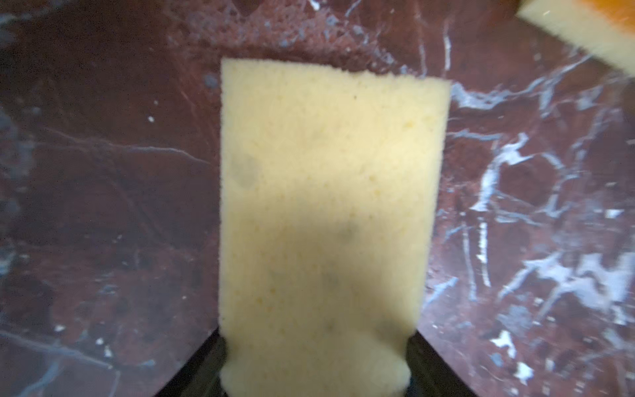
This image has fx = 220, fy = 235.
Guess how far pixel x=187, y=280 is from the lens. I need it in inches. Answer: It's roughly 3.8 inches from the lens.
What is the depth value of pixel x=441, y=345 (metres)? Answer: 0.115 metres, roughly.
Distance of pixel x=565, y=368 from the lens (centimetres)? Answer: 12.7 centimetres from the camera.
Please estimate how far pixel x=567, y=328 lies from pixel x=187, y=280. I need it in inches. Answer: I'd say 7.9 inches.
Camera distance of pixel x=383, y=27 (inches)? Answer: 3.8 inches or so.
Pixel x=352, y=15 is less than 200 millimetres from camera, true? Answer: Yes
